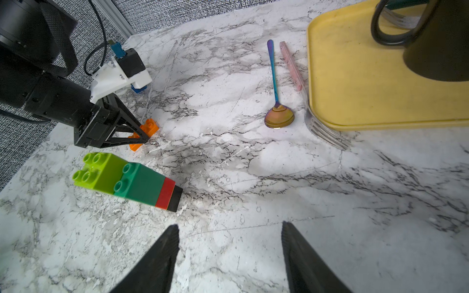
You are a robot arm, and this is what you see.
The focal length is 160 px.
In reality, the lime brick at x=100, y=174 is 0.035 metres wide.
The iridescent spoon at x=279, y=118 is at a depth of 0.220 metres.
